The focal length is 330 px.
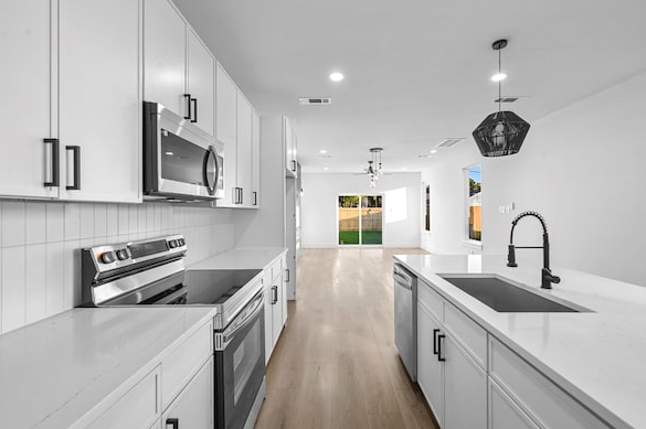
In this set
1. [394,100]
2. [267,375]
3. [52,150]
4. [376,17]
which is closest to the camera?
[52,150]

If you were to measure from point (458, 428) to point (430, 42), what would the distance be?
252 centimetres

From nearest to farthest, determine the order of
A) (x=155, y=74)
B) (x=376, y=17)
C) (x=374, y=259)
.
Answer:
(x=155, y=74) → (x=376, y=17) → (x=374, y=259)

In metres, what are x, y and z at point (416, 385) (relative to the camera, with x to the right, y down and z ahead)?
(0.72, 1.30, 2.48)

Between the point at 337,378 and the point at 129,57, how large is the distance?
2.49 metres

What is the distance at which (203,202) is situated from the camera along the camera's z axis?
7.46 feet

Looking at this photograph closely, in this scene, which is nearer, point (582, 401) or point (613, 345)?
point (582, 401)

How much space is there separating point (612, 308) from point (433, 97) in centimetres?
295

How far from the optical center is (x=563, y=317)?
4.05ft

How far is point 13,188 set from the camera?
862 mm

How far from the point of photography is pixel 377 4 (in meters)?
2.01

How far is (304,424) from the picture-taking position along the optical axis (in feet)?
6.81

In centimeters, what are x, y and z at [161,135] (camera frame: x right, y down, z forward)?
(-73, -36, 150)

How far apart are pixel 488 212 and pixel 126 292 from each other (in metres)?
6.36

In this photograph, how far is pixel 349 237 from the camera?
10993mm

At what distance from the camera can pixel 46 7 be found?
96 centimetres

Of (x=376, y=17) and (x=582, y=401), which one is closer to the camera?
(x=582, y=401)

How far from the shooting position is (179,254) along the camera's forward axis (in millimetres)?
2287

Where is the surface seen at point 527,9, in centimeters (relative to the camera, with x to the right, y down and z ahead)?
(131, -132, 205)

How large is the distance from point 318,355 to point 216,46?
2.78 m

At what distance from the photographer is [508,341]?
1.07 m

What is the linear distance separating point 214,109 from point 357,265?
589 cm

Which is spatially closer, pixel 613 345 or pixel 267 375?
pixel 613 345
